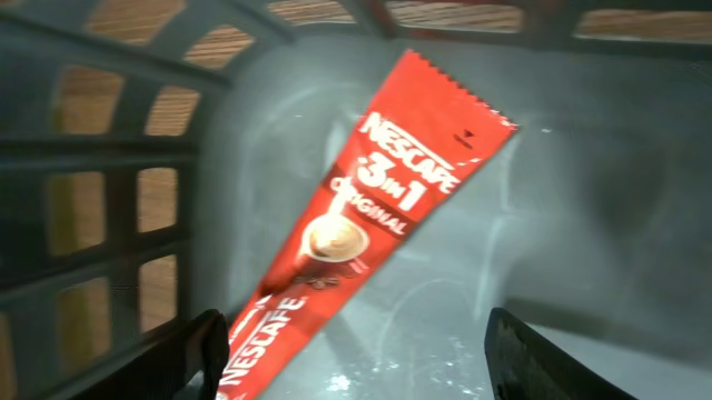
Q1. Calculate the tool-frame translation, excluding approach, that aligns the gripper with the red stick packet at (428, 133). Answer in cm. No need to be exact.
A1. Move 2 centimetres to the right and 4 centimetres up.

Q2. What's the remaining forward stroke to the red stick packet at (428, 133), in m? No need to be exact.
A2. About 0.04 metres.

